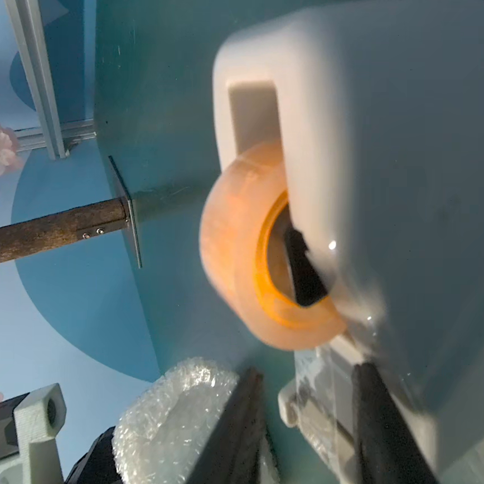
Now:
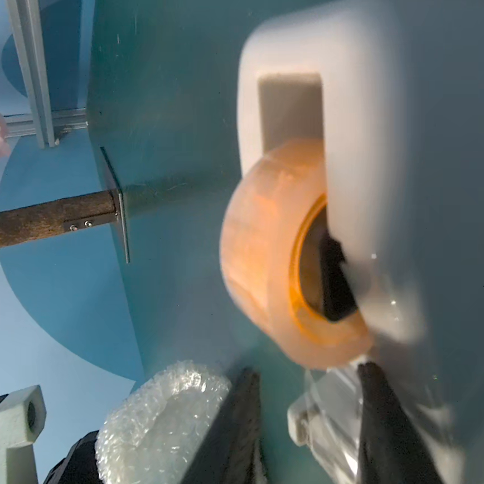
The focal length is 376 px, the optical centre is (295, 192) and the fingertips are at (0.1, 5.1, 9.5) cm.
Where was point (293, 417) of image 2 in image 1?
[283, 401]
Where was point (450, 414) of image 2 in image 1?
[418, 383]
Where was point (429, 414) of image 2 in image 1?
[397, 388]
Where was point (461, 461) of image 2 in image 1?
[433, 430]
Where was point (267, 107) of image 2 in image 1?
[238, 113]
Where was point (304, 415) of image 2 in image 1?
[293, 398]
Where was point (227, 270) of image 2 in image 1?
[206, 263]
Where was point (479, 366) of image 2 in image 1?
[443, 343]
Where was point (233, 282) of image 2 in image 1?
[212, 275]
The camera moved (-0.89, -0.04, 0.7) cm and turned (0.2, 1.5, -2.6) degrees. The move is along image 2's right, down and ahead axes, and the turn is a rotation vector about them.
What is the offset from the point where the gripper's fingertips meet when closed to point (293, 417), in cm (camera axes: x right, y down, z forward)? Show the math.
Same point in image 1: (283, 401)
Lens distortion: small
Without the rotation = (283, 401) rotated by (-0.2, -1.5, 2.6) degrees = (264, 402)
Disparity in x = 264 - 293 = -29 px
Pixels from centre = 264 - 295 = -31 px
Depth = (focal length * move right - pixels from centre * move ahead) / disparity = (376 * (-0.89) - (-31) * 0.7) / (-29) = (-334.64 - (-21.7)) / (-29) = -312.94 / (-29) = 10.8 cm
Right of the camera ~ -0.1 cm
Down from the camera ~ 6.1 cm
From the fingertips = (right, down, depth) - fingertips = (-0.1, 6.1, 10.8) - (0.1, 5.1, 9.5) = (-0.2, 1.0, 1.3) cm
Between the fingers? maybe
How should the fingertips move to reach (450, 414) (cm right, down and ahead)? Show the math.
Same point in image 1: (418, 383)
Lens distortion: small
Without the rotation = (418, 383) rotated by (-0.2, -1.5, 2.6) degrees = (399, 388)
Disparity in x = 399 - 450 = -51 px
Pixels from centre = 399 - 295 = 104 px
Depth = (focal length * move right - pixels from centre * move ahead) / disparity = (376 * (-0.89) - 104 * 0.7) / (-51) = (-334.64 - 72.8) / (-51) = -407.44 / (-51) = 8.0 cm
Right of the camera ~ 3.3 cm
Down from the camera ~ 4.4 cm
From the fingertips = (right, down, depth) - fingertips = (3.3, 4.4, 8.0) - (0.1, 5.1, 9.5) = (3.2, -0.7, -1.5) cm
Between the fingers? maybe
